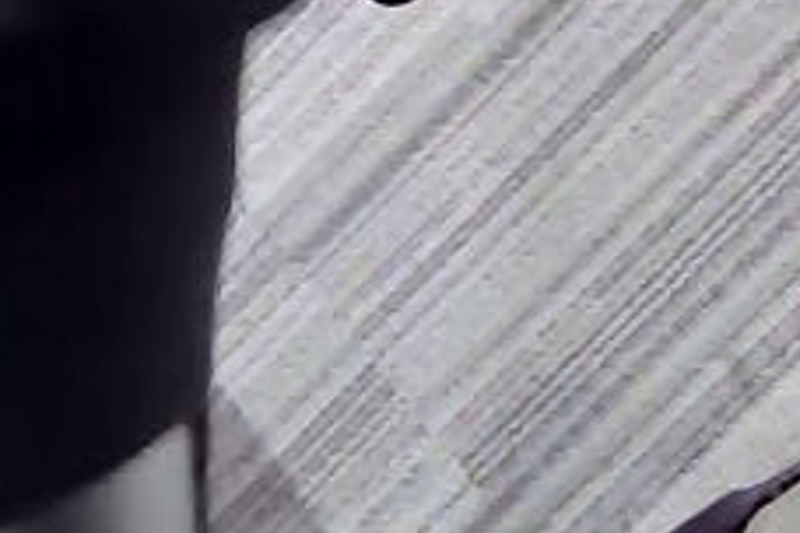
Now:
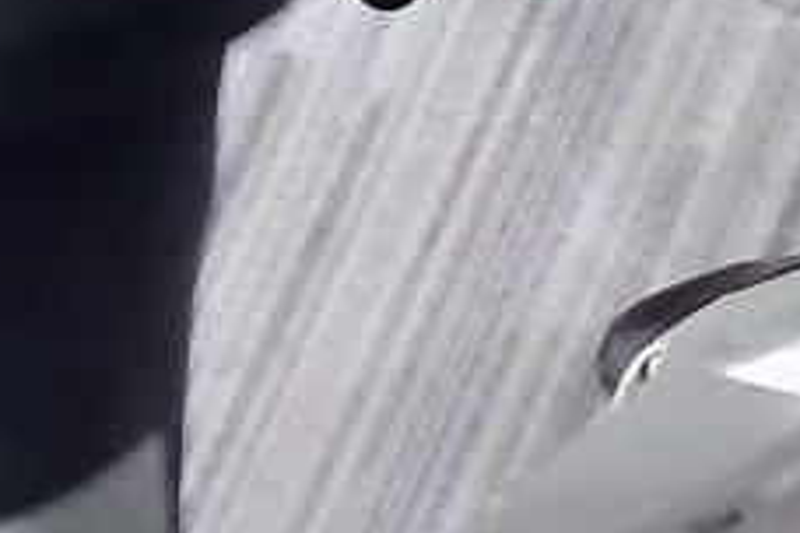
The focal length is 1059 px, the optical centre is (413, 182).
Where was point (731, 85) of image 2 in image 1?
out of view
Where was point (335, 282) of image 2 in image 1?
[625, 120]
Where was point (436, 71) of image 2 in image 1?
out of view
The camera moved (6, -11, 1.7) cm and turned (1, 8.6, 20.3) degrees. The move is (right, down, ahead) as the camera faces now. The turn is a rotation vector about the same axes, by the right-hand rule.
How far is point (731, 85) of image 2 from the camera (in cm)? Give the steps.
In image 1: out of view, so can't triangulate
Estimated depth ~ 59.2 cm
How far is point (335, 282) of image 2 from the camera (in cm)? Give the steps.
In image 1: (625, 120)
Lens distortion: small
Corrected for the turn = (625, 120) rotated by (-1, -8.6, -20.3) degrees = (436, 98)
Disparity in y = 98 - 282 = -184 px
Pixels from centre = 98 - 182 = -84 px
Depth = (focal length * move down - pixels from centre * move ahead) / disparity = (1059 * (-11) - (-84) * 1.7) / (-184) = (-11649 - (-142.8)) / (-184) = -11506.2 / (-184) = 62.5 cm
